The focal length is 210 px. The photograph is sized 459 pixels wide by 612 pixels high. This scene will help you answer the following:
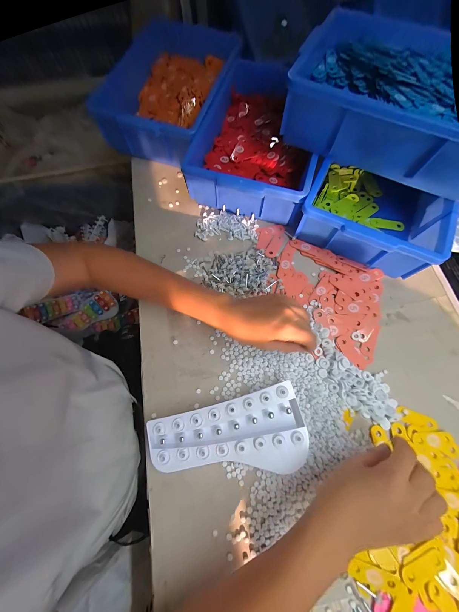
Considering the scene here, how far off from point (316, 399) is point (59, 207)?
1121mm

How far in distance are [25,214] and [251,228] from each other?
101.0 cm

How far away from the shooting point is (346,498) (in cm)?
24.3

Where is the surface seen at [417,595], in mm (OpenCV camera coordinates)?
(246, 379, 281)

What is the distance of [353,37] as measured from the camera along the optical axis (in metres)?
0.40

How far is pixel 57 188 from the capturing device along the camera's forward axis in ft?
2.75

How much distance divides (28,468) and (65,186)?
978 millimetres

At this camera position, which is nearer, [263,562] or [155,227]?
[263,562]

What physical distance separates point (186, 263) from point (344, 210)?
1.170ft

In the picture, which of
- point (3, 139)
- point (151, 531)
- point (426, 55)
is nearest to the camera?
point (151, 531)

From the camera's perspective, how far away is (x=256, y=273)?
1.388 feet

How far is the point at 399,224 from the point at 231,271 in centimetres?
38.4

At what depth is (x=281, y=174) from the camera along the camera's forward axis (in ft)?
1.57

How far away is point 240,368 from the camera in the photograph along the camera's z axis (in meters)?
0.38

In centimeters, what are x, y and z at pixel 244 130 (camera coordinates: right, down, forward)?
(3.4, -39.9, 48.8)

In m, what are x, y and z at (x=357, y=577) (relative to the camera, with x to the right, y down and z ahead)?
(0.172, 0.367, 0.290)

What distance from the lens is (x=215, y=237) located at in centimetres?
46.5

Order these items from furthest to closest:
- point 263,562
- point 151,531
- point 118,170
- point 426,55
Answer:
point 118,170 > point 426,55 > point 151,531 > point 263,562

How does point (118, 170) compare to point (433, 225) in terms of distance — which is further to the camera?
point (118, 170)

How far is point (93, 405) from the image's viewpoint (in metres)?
0.32

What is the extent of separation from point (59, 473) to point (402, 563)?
0.46 meters

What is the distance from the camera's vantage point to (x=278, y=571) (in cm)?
22.1

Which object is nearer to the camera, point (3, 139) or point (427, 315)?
point (427, 315)
